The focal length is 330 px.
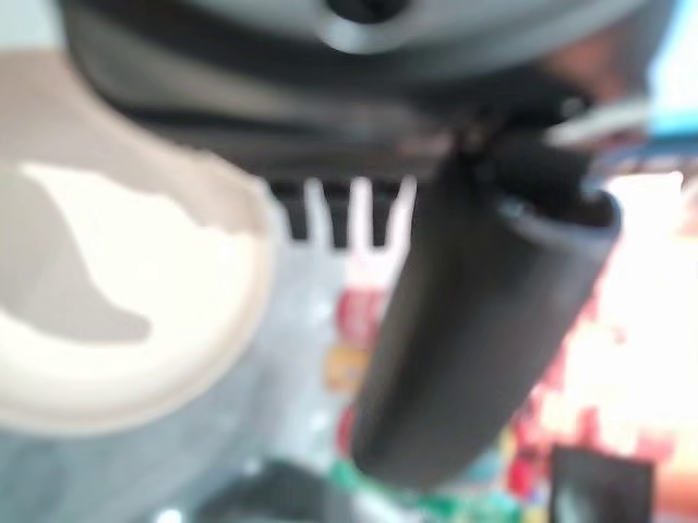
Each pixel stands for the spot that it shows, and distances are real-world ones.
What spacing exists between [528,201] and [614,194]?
20 mm

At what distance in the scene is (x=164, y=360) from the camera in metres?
0.196

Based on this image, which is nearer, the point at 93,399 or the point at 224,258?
the point at 93,399

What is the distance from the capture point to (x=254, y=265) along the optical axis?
9.93 inches

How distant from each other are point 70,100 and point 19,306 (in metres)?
0.095

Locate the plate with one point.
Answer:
(120, 326)

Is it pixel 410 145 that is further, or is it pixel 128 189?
pixel 128 189

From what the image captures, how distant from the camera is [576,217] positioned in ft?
0.190

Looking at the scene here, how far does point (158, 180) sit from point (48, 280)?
77 millimetres

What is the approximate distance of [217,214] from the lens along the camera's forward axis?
23.0 centimetres

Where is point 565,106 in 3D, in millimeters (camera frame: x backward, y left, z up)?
(-45, -27, 23)

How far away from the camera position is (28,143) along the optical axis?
0.455 ft

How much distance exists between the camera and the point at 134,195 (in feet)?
0.598

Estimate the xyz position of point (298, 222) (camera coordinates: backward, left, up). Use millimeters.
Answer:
(-137, 28, 22)

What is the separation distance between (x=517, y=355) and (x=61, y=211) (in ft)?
0.647

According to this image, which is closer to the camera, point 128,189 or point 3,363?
point 3,363

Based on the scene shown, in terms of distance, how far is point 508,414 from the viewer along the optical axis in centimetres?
7.1

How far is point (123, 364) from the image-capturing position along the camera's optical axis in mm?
177
